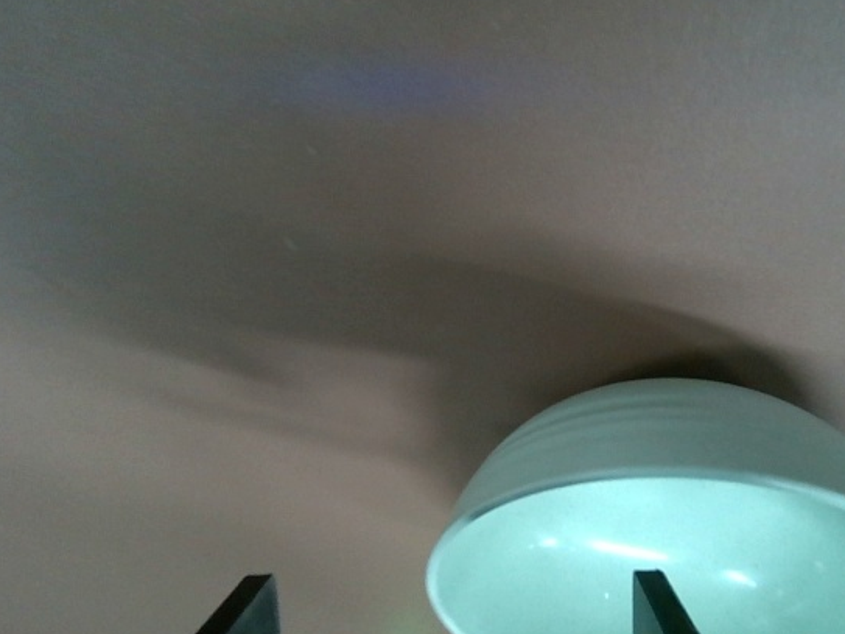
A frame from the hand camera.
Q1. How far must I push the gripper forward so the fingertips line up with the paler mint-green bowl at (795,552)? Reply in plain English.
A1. I'd say 2.4cm.

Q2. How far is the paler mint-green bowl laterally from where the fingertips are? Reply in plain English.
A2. About 10.6cm to the right, I think.

